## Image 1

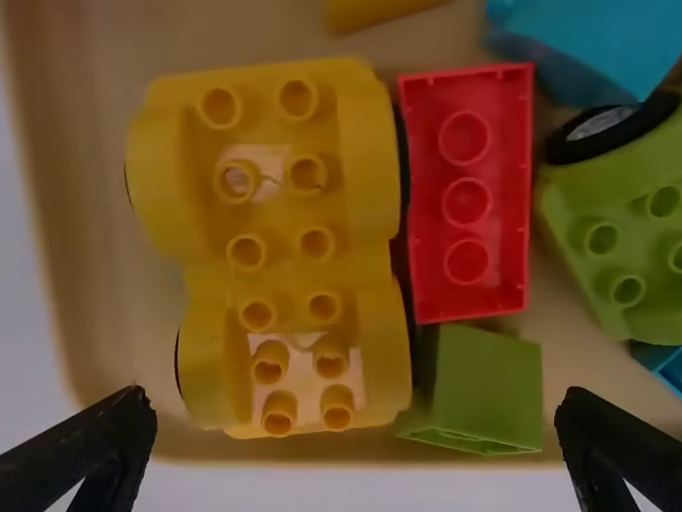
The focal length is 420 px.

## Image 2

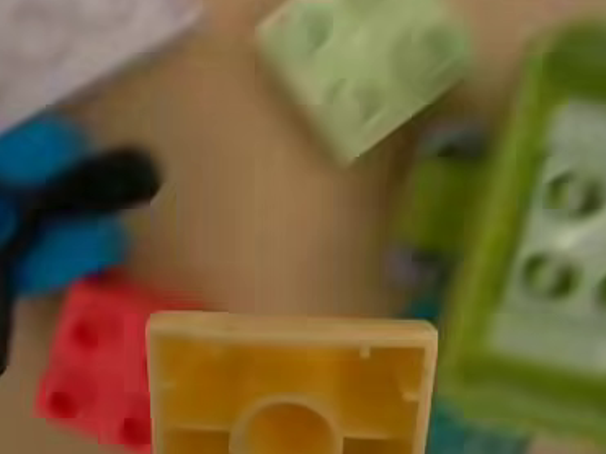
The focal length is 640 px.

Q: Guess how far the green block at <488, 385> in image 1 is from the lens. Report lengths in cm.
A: about 11.3 centimeters
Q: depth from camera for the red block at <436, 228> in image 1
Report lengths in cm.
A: about 11.0 centimeters
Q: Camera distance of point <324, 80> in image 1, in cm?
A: about 9.1 centimeters
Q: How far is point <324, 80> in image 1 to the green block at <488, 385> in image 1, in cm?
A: about 8.8 centimeters
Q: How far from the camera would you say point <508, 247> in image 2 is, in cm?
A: about 12.6 centimeters
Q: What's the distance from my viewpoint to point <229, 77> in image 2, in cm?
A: about 14.6 centimeters
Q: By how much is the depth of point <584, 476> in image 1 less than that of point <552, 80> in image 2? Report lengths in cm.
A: 2.6 centimeters
